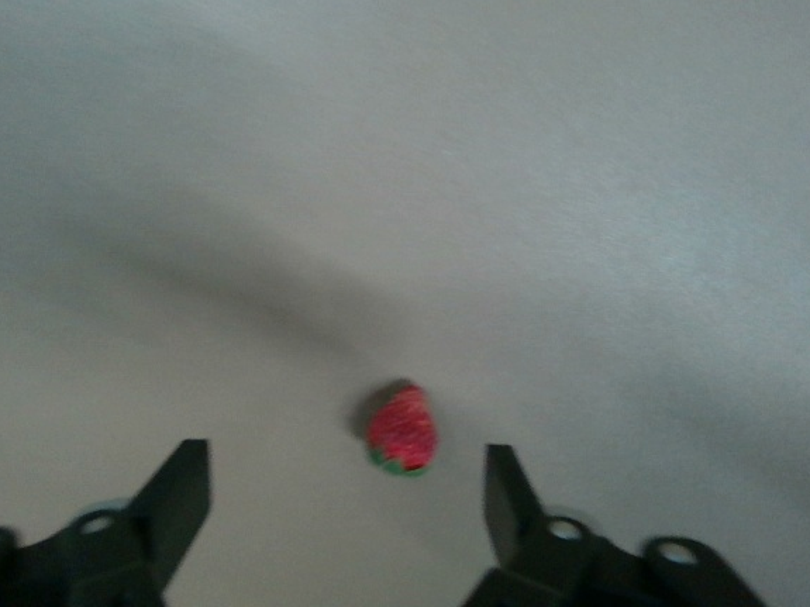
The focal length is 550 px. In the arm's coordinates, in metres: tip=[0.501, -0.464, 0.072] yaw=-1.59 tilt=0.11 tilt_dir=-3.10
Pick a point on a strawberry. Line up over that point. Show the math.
Strawberry: pixel (400, 430)
Spot straight below the gripper: (357, 381)
Offset right in the image ≈ 0.018 m
Offset up in the image ≈ -0.016 m
Image right, in the arm's axes = (cos(yaw), sin(yaw)) = (cos(-1.59), sin(-1.59)) = (-0.019, -1.000)
Image up, in the arm's axes = (-sin(yaw), cos(yaw)) = (1.000, -0.019)
Move = offset right * image right + offset up * image up = 0.018 * (-0.019, -1.000) + (-0.016) * (1.000, -0.019) = (-0.016, -0.018) m
New position = tip + move = (0.501, -0.464) + (-0.016, -0.018) = (0.485, -0.482) m
Distance to move = sqrt((-0.016)^2 + (-0.018)^2) = 0.024 m
Lined up before the move (within 0.02 m)? 0.024 >= 0.02, so no
